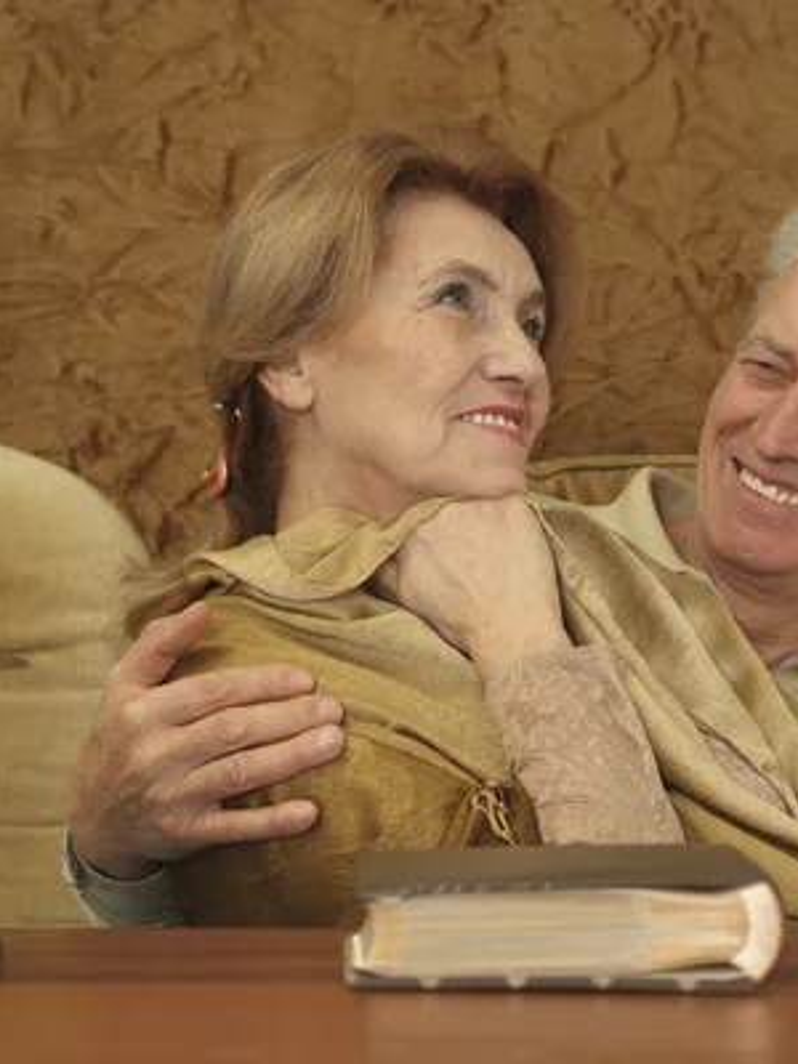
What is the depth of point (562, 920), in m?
1.576
